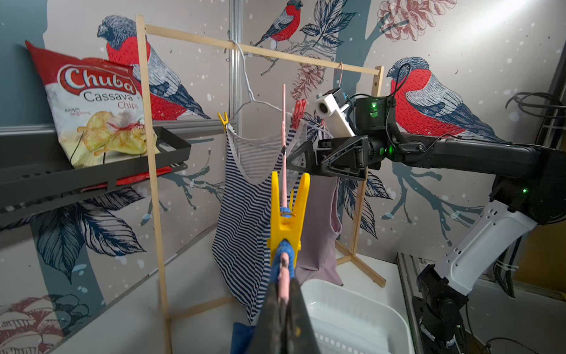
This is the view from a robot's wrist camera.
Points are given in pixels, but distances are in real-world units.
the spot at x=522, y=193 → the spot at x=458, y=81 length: 17 inches
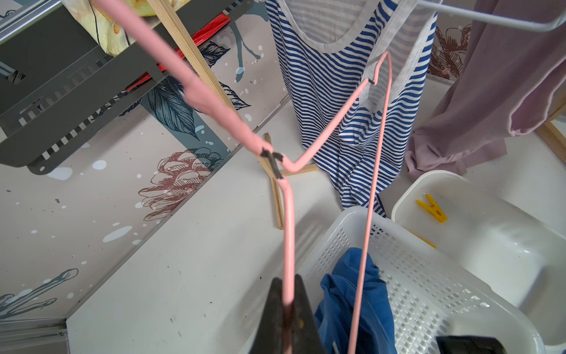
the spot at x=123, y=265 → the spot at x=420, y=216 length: 29 inches
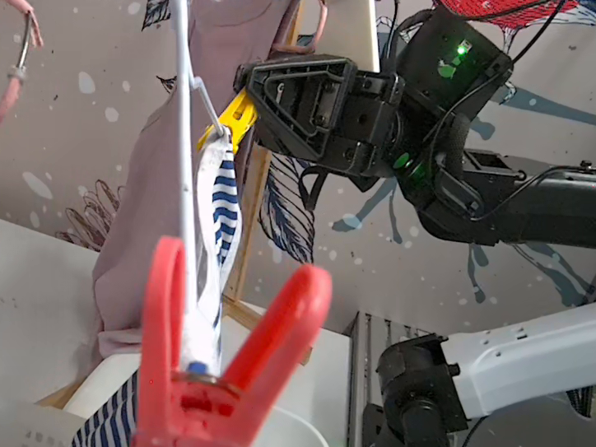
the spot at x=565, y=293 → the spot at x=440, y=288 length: 6 inches
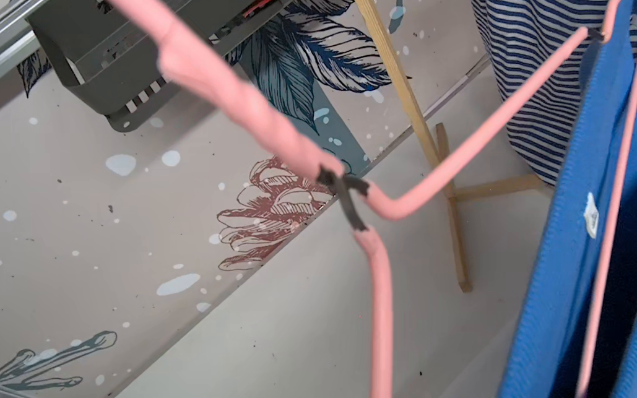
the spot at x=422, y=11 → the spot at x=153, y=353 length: 27 inches
